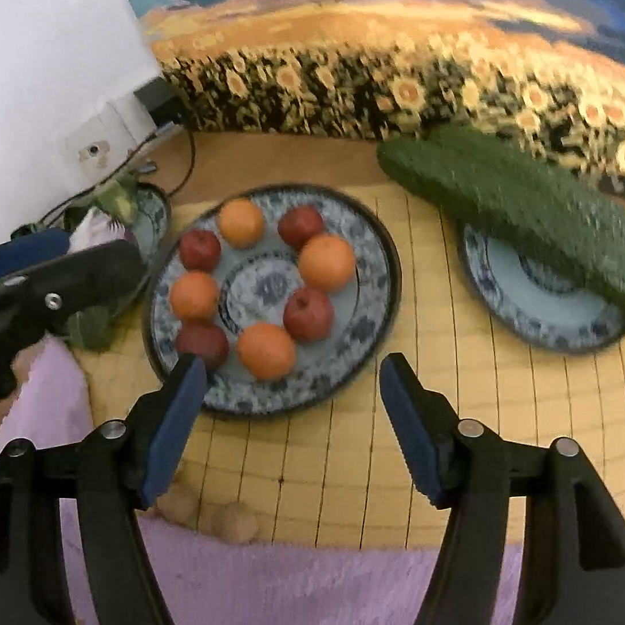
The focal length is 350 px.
[request] As a shutter curtain closes across the frame starting from the left, which is hidden last, the apple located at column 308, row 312 or the cucumber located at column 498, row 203?
[reply] The cucumber
[request] If the cucumber were pushed to the right in the image, would it end up nearer the photo's centre?
[reply] No
